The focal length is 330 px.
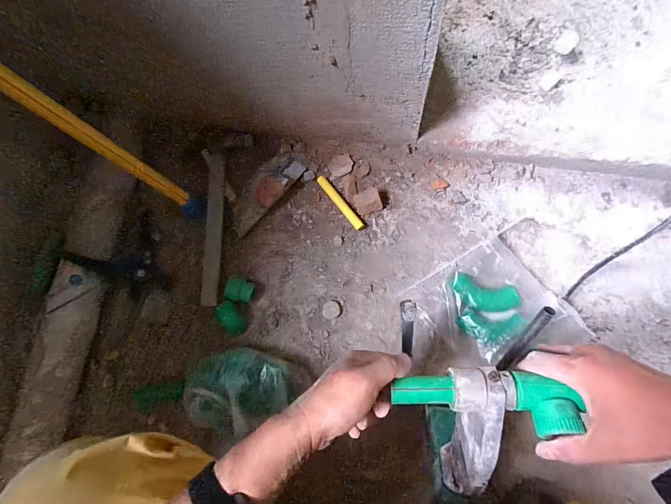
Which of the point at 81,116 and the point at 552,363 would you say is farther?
the point at 81,116

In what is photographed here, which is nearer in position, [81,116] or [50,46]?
[50,46]

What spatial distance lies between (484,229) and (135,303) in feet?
2.064

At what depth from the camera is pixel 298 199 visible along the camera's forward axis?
62.5 centimetres

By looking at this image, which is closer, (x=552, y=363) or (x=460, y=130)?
(x=552, y=363)

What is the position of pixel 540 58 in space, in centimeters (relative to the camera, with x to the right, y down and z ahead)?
(35.1, -33.1, 56.8)

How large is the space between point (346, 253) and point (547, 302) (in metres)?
0.328

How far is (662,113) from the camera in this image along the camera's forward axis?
51.9 cm

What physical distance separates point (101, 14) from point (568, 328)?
769mm

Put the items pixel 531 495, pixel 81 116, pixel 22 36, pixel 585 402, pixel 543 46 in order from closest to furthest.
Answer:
pixel 585 402 → pixel 22 36 → pixel 81 116 → pixel 531 495 → pixel 543 46

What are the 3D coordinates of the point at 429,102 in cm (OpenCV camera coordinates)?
(16.2, -25.7, 57.2)

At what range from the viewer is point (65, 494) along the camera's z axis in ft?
0.890

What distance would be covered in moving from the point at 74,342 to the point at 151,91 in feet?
1.443

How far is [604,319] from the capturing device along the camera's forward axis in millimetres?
532

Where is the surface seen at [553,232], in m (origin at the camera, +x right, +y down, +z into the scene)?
(0.371, -0.033, 0.565)

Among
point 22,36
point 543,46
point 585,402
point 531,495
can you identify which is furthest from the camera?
point 543,46

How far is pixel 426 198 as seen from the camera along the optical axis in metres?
0.600

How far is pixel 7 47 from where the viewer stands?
0.343m

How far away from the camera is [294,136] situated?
626 mm

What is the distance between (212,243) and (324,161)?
0.258 meters

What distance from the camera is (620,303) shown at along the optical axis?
53.1cm

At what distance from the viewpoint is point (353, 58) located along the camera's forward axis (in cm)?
42.4

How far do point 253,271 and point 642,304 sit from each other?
64.1 centimetres
